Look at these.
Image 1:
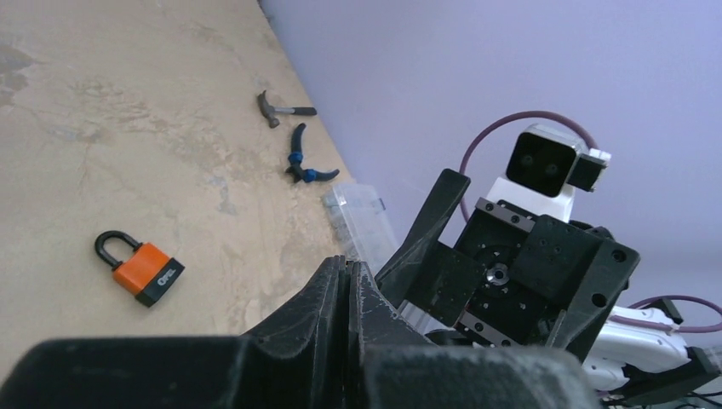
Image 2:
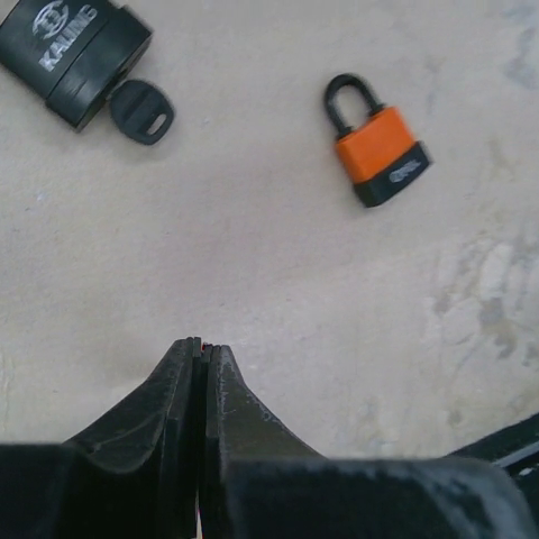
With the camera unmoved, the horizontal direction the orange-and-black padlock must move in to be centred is left.
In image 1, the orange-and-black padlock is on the left.
